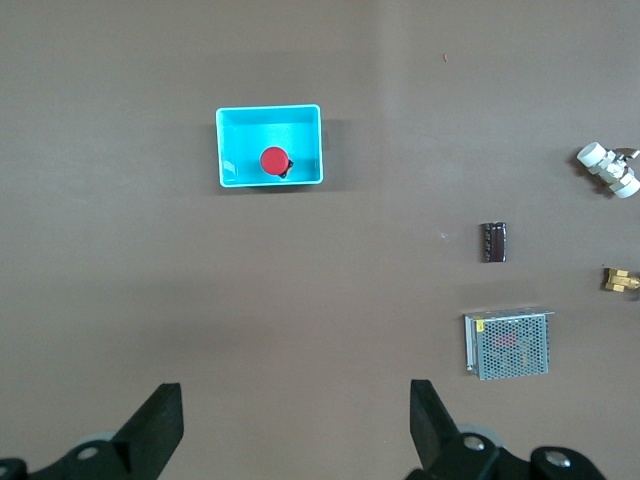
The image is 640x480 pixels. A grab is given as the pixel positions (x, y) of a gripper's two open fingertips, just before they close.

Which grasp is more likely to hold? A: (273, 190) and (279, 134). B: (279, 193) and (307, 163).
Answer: A

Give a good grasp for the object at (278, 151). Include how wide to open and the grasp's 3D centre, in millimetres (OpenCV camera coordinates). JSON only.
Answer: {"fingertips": [[262, 178], [290, 147]], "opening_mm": 60, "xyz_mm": [-67, -118, 561]}

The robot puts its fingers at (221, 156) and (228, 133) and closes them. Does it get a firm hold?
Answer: No

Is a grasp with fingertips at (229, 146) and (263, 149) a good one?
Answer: No

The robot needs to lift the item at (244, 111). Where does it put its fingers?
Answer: [[242, 127], [244, 102]]

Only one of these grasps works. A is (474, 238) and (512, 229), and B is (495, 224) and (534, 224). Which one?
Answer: A

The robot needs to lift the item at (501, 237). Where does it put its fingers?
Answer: [[479, 243], [507, 242]]

